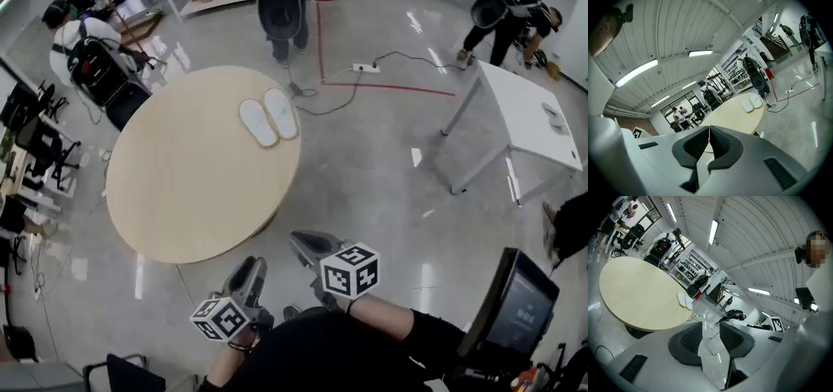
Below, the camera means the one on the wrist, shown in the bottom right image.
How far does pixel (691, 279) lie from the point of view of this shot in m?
3.42 m.

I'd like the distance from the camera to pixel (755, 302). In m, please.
4.44 m.

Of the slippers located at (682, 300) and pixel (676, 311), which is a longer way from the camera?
The slippers located at (682, 300).

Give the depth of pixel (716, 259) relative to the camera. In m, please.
3.73 m.

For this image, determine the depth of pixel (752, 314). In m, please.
4.17 m.

